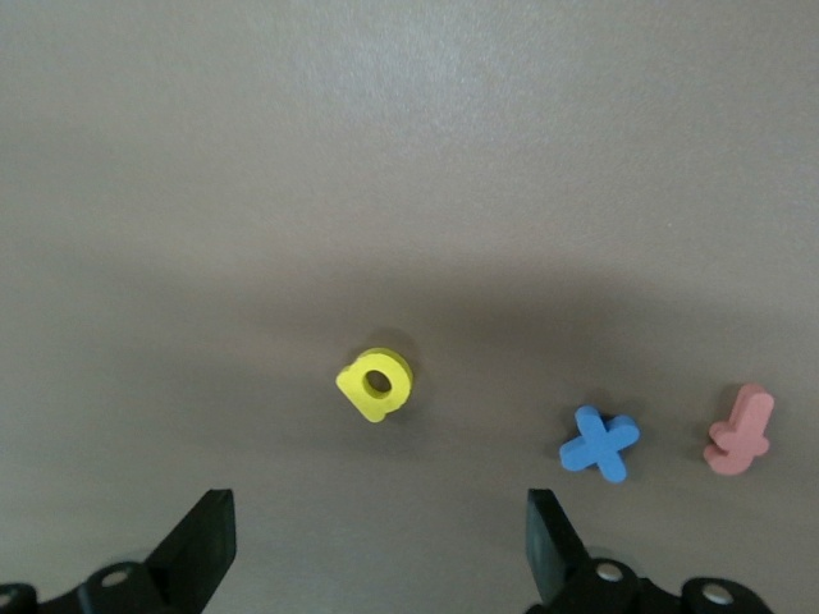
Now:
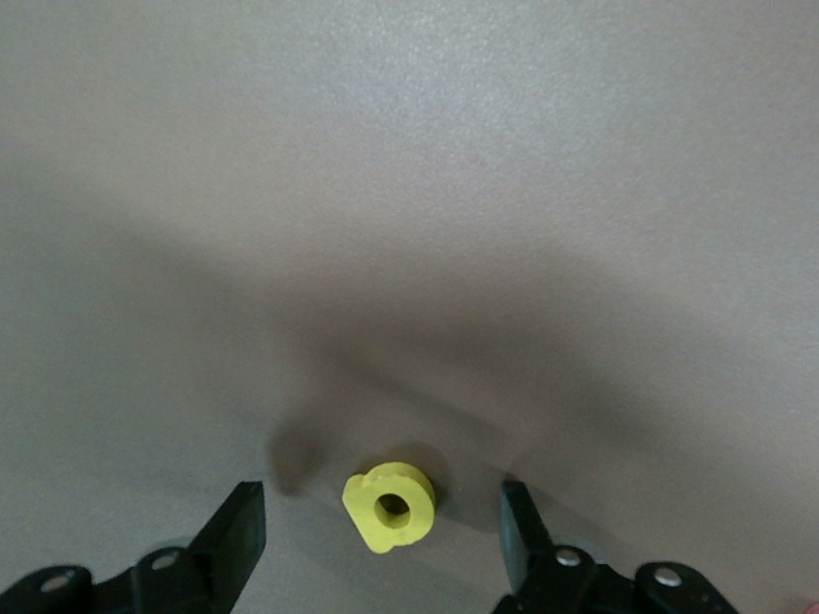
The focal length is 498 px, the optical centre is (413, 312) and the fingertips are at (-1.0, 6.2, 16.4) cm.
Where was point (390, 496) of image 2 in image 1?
[373, 372]
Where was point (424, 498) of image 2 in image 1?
[401, 371]
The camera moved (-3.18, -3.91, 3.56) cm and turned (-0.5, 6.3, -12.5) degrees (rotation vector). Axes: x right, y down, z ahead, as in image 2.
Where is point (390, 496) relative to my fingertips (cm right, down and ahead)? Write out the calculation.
Match in image 1: (373, 372)
Lens distortion: small
Corrected for the turn = (373, 372) rotated by (0.5, -6.3, 12.5) degrees = (306, 352)
Parallax in y = 352 - 496 = -144 px
Pixels from centre = 352 - 312 = 40 px
Depth = (focal length * move down - pixels from centre * move ahead) / parallax = (498 * (-3.91) - 40 * 3.56) / (-144) = (-1947.18 - 142.4) / (-144) = -2089.58 / (-144) = 14.5 cm
Right of the camera = (x - centre x) * depth / focal length = (390 - 413) * 14.5 / 498 = -0.7 cm
Down from the camera = (y - centre y) * depth / focal length = (496 - 312) * 14.5 / 498 = 5.4 cm
Offset = (right, down, depth) - fingertips = (-0.7, 5.4, 14.5) - (-1.0, 6.2, 16.4) = (0.3, -0.8, -1.9) cm
Would closing now pinch that exact spot? yes
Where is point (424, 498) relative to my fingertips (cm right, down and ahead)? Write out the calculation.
Match in image 1: (401, 371)
Lens distortion: small
Corrected for the turn = (401, 371) rotated by (0.5, -6.3, 12.5) degrees = (334, 357)
Parallax in y = 357 - 498 = -141 px
Pixels from centre = 357 - 312 = 45 px
Depth = (focal length * move down - pixels from centre * move ahead) / parallax = (498 * (-3.91) - 45 * 3.56) / (-141) = (-1947.18 - 160.2) / (-141) = -2107.38 / (-141) = 14.9 cm
Right of the camera = (x - centre x) * depth / focal length = (424 - 413) * 14.9 / 498 = 0.3 cm
Down from the camera = (y - centre y) * depth / focal length = (498 - 312) * 14.9 / 498 = 5.6 cm
Offset = (right, down, depth) - fingertips = (0.3, 5.6, 14.9) - (-1.0, 6.2, 16.4) = (1.3, -0.6, -1.5) cm
Would closing now pinch that exact spot? yes
